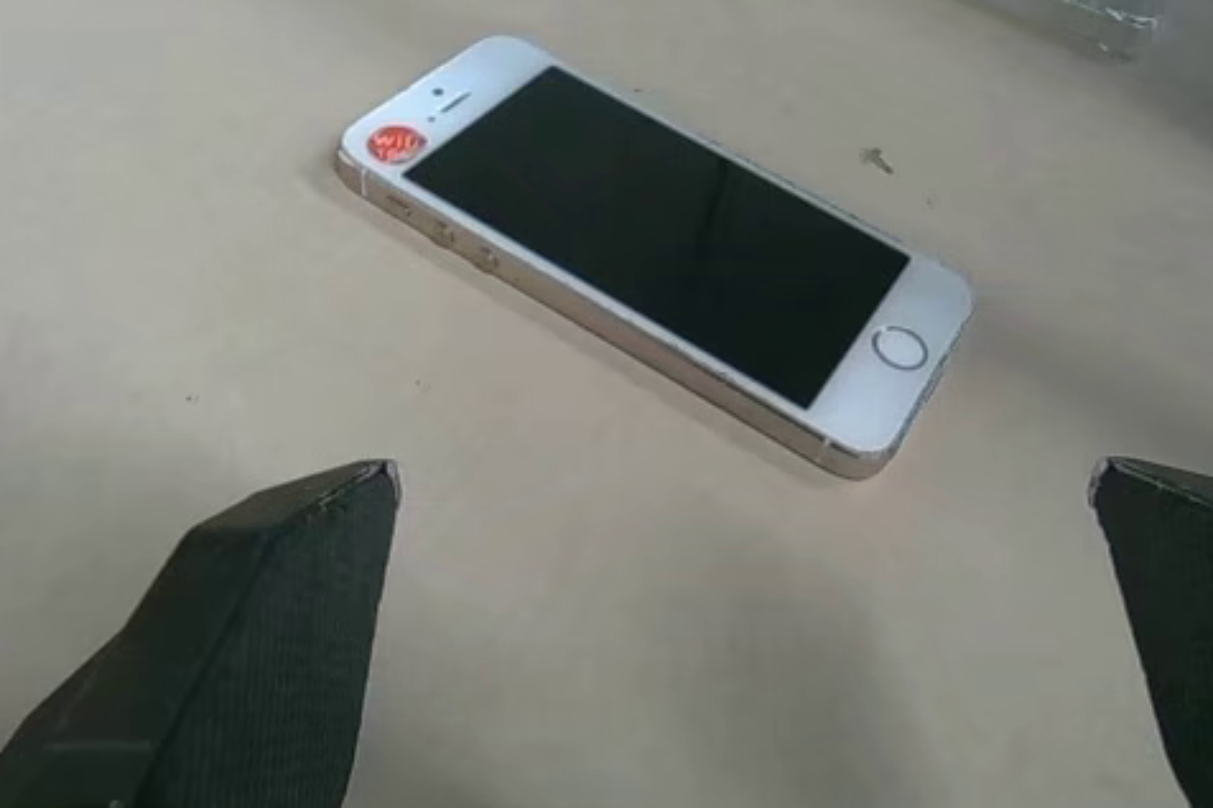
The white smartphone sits 7.4 inches from the camera.
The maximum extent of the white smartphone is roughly 4.6 inches.
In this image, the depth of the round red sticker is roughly 7.4 inches.
